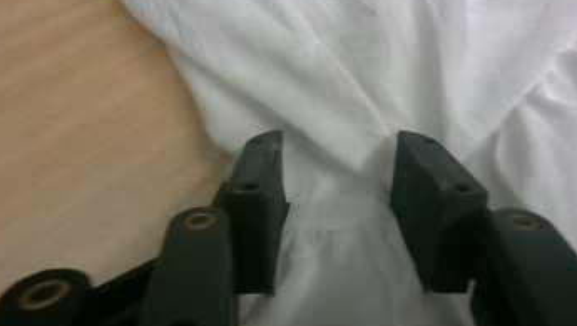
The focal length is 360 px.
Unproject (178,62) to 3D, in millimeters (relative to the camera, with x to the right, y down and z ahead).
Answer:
(-35, -32, 115)

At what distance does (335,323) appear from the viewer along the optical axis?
9.2 cm

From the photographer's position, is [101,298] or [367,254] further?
[367,254]

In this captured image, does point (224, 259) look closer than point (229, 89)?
Yes

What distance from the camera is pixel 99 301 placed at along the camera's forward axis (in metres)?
0.07

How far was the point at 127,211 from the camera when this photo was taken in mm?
116

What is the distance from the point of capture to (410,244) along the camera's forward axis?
89mm

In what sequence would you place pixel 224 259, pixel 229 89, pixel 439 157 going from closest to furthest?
pixel 224 259 → pixel 439 157 → pixel 229 89

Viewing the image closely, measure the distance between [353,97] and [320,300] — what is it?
60mm

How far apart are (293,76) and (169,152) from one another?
0.157 feet

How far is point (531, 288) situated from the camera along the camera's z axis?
0.174ft

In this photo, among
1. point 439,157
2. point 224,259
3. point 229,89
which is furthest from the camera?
point 229,89

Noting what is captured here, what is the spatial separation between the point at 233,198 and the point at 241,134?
0.120 ft

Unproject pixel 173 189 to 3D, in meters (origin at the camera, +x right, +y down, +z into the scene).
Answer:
(-0.037, 0.008, 0.118)

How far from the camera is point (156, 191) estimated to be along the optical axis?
0.386 ft

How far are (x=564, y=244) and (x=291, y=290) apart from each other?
60mm

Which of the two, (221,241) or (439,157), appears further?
(439,157)

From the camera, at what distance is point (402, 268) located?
9.6 centimetres

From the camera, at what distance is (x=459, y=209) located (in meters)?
0.07

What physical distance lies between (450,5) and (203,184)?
0.11 m

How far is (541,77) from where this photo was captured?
134 millimetres

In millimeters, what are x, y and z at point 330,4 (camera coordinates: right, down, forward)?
(16, -59, 131)

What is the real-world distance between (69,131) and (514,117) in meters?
0.15
